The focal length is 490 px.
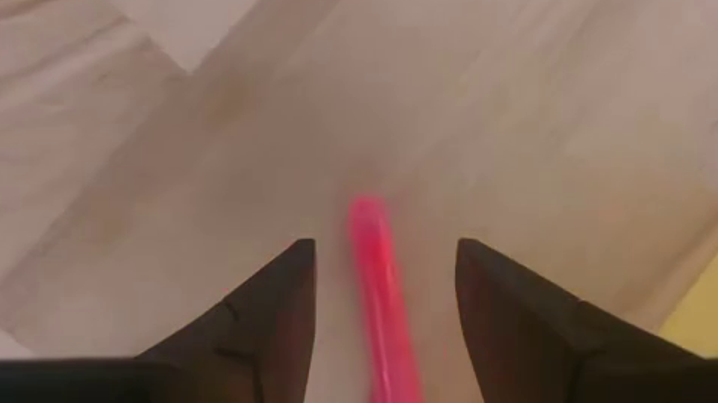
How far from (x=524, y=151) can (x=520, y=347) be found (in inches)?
2.73

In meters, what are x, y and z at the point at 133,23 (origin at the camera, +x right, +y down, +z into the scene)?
(-0.054, -0.043, 0.111)

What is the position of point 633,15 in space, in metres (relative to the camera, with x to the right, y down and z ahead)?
(0.076, -0.051, 0.132)

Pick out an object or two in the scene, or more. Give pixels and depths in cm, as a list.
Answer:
- marker (378,297): 12.7 cm

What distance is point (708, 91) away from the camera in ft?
0.457

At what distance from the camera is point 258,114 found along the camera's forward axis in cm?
12.0

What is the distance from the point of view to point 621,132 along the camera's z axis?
13.7 centimetres

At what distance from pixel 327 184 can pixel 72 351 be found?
0.078 m

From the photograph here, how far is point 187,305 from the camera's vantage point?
125mm

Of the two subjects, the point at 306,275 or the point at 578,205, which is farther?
the point at 578,205

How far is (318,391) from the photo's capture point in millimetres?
135

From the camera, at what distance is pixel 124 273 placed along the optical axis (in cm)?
12.1

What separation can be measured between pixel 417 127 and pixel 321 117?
2.5cm

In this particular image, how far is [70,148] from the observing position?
114 mm

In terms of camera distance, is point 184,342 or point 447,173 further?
point 447,173

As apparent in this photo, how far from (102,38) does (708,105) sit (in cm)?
16.5

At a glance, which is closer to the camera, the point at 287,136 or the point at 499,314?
the point at 499,314

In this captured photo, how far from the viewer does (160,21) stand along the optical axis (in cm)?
11.2
